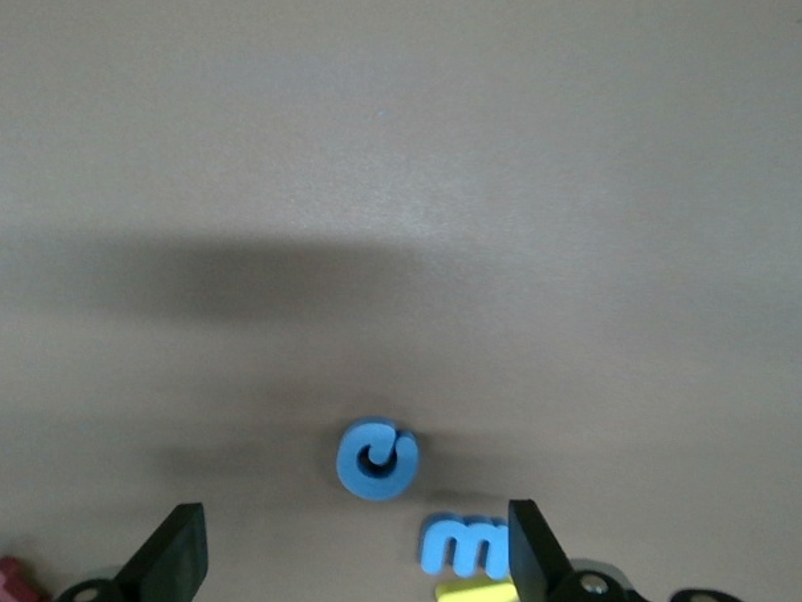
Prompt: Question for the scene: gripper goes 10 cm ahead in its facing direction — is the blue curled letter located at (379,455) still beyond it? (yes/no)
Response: No.

